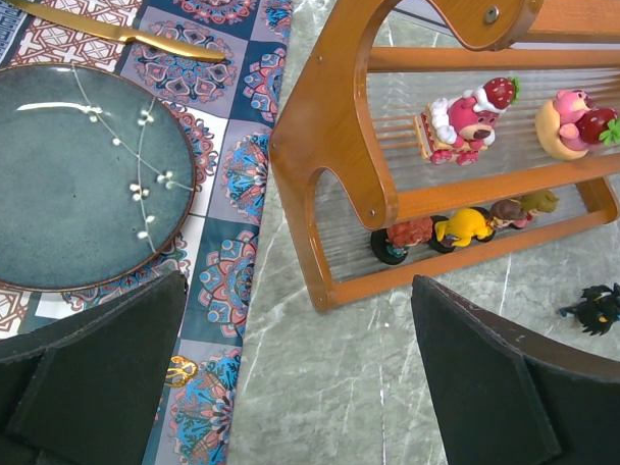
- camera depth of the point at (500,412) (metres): 0.078
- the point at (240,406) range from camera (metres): 0.354
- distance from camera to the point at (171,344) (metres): 0.137
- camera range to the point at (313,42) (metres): 0.513
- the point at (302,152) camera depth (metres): 0.362
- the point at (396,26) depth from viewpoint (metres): 0.580
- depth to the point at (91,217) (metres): 0.350
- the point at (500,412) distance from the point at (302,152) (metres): 0.307
